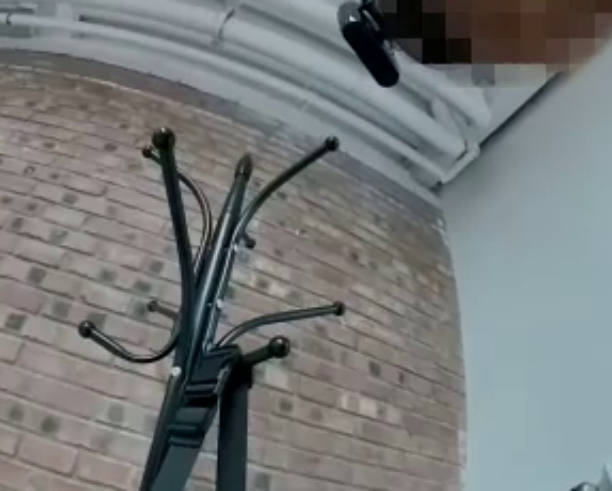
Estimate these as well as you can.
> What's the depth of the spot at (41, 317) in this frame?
~0.507 m
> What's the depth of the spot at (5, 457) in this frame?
~0.317 m
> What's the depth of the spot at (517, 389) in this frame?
~0.901 m
